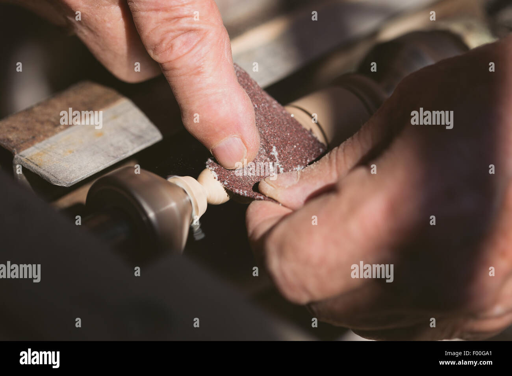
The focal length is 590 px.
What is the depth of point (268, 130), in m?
0.19
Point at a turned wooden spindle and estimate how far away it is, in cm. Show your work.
Pixel: (305, 110)
Edge pixels: (190, 196), (378, 86)
Size in the image = sqrt((378 - 190)**2 + (196 - 86)**2) = 218 px
True size ~ 7.8 cm
Distance from the camera = focal length * true size / size in the image = 590 * 7.8 / 218 = 21.1 cm
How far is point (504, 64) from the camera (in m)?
0.15
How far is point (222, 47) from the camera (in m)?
0.18
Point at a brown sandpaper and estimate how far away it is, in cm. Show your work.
Pixel: (273, 144)
Edge pixels: (251, 198), (281, 105)
Size in the image = sqrt((281 - 251)**2 + (198 - 105)**2) = 98 px
True size ~ 3.1 cm
Distance from the camera = focal length * true size / size in the image = 590 * 3.1 / 98 = 18.7 cm
